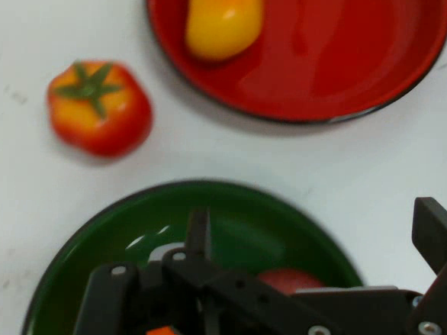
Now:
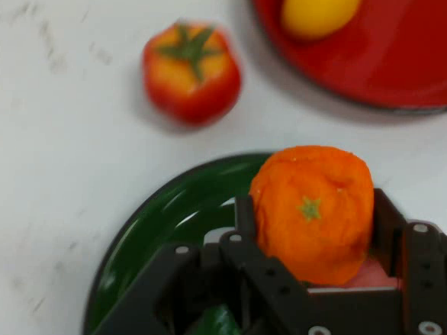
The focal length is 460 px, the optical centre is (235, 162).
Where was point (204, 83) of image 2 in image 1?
[107, 119]
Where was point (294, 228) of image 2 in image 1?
hidden
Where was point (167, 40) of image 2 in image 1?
[66, 81]
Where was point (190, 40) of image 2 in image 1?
[88, 79]
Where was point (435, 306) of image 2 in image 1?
on the gripper
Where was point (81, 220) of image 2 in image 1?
[5, 266]
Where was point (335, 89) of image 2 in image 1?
[244, 109]
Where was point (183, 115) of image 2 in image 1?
[93, 152]
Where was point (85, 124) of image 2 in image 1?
[4, 168]
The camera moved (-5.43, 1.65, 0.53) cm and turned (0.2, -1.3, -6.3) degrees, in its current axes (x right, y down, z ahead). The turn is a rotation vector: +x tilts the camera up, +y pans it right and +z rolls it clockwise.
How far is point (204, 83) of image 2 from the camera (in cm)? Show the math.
In image 1: (107, 119)
Lens distortion: small
With the camera's turn undone = (107, 119) rotated by (-0.2, 1.3, 6.3) degrees = (124, 108)
Shift in x = 124 - 204 = -80 px
Pixels from centre = 124 - 235 = -111 px
Depth = (focal length × move right - pixels from centre × move ahead) / shift = (460 × (-5.43) - (-111) × 0.53) / (-80) = (-2497.8 - (-58.83)) / (-80) = -2438.97 / (-80) = 30.5 cm
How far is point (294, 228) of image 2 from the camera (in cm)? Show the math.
In image 1: hidden, so can't triangulate
Estimated depth ≈ 16.7 cm
